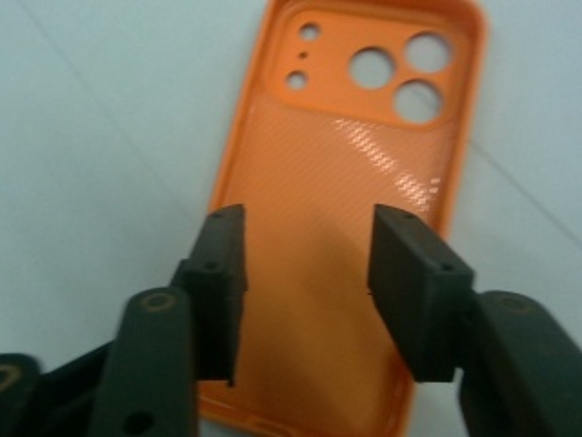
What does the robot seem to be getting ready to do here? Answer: Pick up a phone case
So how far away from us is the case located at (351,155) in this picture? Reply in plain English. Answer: It's about 139 millimetres away.
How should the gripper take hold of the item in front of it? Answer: Grip it gently by its side edges so that it doesn't bend or slip.
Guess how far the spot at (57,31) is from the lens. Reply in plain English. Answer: About 162 millimetres.
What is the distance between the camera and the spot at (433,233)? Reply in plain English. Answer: Estimated at 86 millimetres.
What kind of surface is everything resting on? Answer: A pale, flat surface with thin lines
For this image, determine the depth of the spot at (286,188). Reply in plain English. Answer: 140 millimetres, roughly.
